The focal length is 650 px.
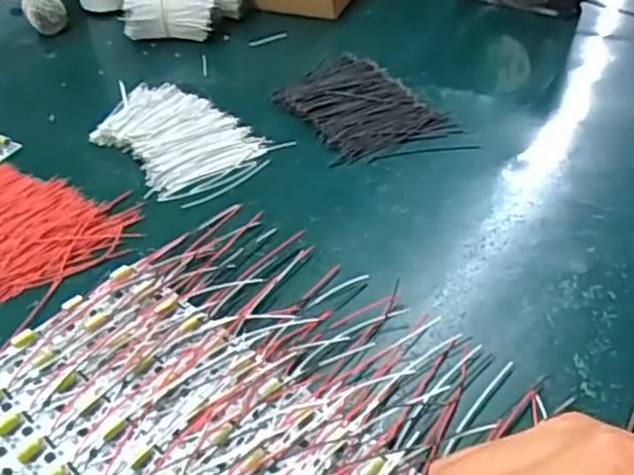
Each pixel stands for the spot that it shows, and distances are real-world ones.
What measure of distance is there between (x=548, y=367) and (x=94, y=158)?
376mm

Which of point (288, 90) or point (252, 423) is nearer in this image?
point (252, 423)

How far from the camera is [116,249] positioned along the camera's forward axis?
43.7 centimetres

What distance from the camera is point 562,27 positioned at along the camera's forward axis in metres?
0.640

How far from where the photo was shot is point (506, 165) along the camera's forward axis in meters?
0.481

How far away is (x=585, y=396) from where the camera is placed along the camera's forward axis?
1.098 feet

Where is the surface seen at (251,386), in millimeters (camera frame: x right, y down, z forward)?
(-34, 79, 343)

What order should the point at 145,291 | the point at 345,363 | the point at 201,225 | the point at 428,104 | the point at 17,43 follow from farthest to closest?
the point at 17,43
the point at 428,104
the point at 201,225
the point at 145,291
the point at 345,363

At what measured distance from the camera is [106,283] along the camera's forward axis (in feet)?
1.326

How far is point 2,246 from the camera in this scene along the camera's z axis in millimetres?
432

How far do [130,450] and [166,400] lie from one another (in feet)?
0.108

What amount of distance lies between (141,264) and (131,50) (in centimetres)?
34.2

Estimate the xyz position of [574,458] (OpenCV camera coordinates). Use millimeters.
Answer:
(85, 74, 222)

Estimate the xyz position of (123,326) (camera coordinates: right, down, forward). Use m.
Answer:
(-0.114, 0.053, 0.379)

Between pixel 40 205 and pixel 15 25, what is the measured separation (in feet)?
1.275

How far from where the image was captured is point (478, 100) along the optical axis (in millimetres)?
542

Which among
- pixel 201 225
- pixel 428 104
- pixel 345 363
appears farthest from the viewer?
pixel 428 104

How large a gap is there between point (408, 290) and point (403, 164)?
13.6 centimetres

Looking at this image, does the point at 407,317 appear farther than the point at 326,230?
No

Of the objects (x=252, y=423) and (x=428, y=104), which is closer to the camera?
(x=252, y=423)

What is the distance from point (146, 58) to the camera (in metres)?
0.656

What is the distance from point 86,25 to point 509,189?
537 mm

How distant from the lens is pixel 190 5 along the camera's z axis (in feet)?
2.148
